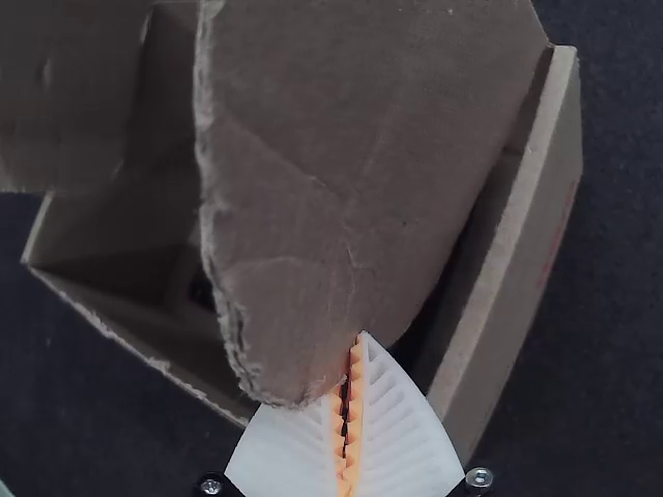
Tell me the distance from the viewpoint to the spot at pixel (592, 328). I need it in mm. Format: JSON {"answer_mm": 197}
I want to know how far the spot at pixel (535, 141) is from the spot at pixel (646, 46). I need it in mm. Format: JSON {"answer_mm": 150}
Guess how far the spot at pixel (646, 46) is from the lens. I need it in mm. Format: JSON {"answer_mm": 215}
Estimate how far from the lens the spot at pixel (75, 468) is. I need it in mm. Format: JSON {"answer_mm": 280}
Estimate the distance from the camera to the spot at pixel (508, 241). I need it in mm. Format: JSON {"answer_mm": 131}
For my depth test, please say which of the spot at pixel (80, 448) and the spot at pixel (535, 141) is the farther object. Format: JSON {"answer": "spot at pixel (80, 448)"}
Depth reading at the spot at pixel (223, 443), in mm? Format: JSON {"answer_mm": 246}
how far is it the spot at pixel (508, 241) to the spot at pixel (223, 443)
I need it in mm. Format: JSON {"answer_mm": 173}
